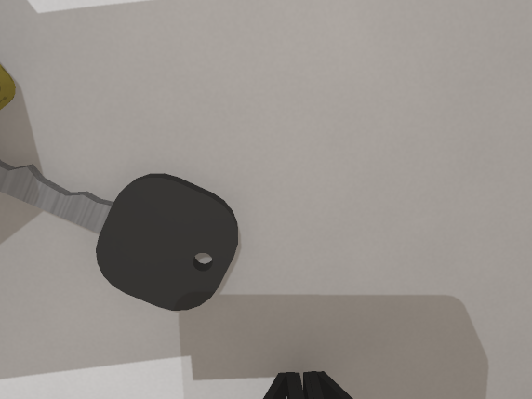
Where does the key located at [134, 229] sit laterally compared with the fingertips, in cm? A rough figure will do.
3 centimetres to the left
